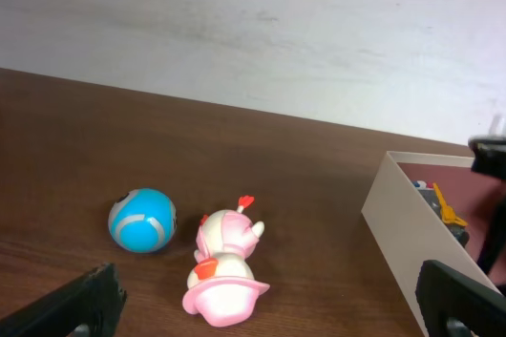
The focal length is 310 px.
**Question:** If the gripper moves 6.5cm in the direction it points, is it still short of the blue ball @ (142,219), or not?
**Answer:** Yes.

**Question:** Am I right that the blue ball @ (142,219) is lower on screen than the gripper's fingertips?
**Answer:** No.

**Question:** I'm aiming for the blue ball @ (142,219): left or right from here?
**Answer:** Left.

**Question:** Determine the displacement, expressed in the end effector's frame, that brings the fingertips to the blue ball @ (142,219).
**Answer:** Left: 11.1cm / down: 8.2cm / forward: 14.7cm.

